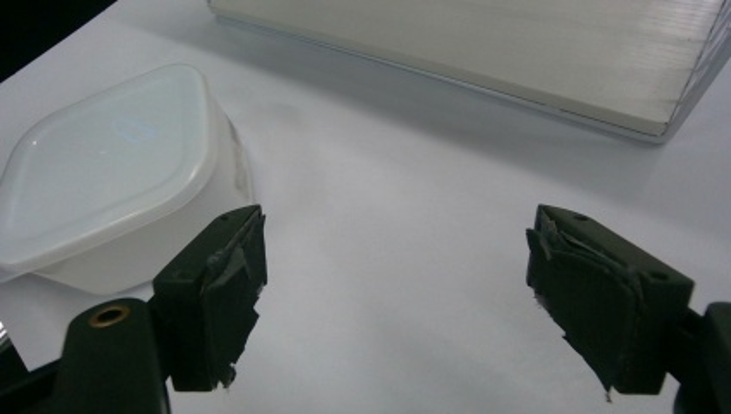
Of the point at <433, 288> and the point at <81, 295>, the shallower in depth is the point at <433, 288>.
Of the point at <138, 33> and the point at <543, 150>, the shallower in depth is the point at <543, 150>.
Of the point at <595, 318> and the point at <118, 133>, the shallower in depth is the point at <595, 318>.
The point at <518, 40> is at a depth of 9.7 inches.
